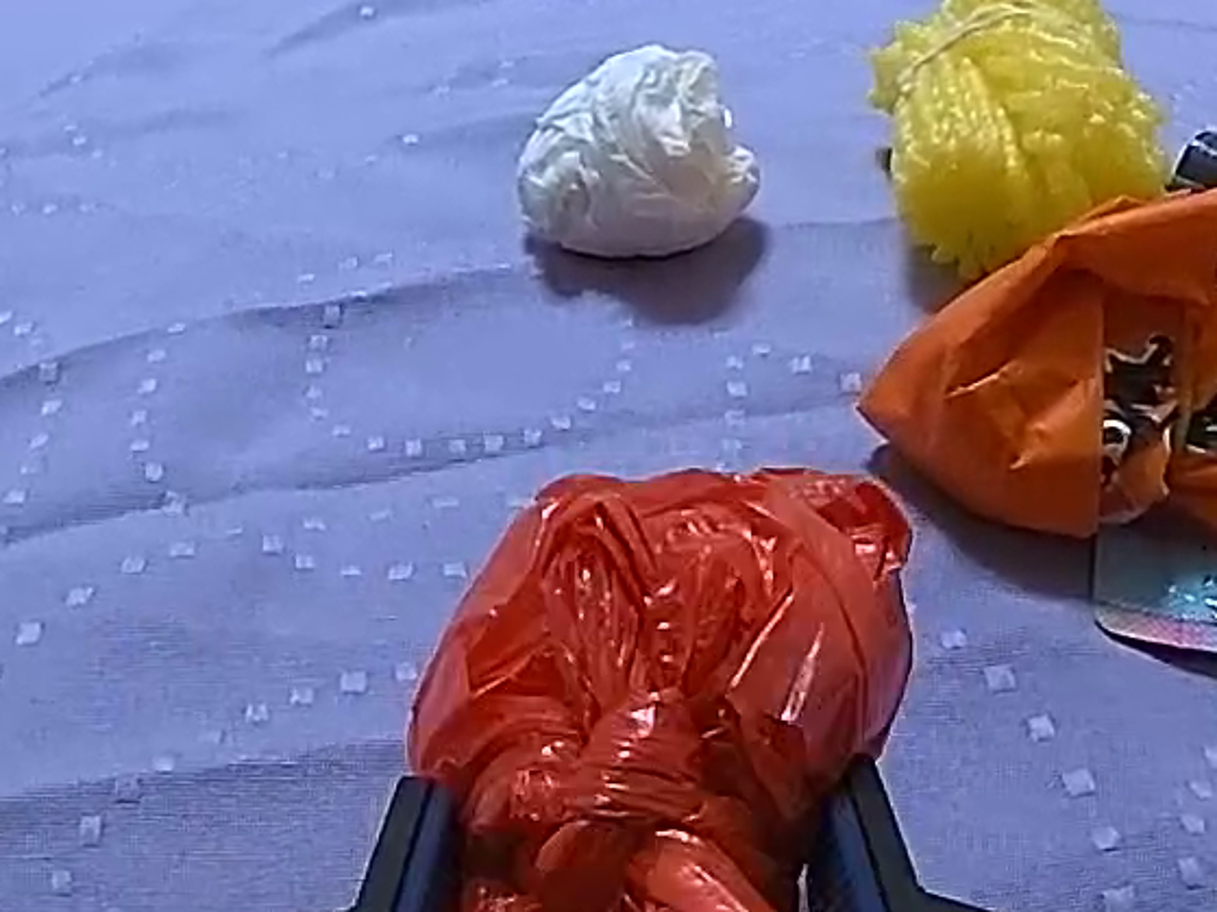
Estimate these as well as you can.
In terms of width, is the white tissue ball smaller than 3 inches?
yes

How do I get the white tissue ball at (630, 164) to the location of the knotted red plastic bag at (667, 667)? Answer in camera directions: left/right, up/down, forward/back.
right by 0.1 inches, down by 2.8 inches, back by 4.9 inches

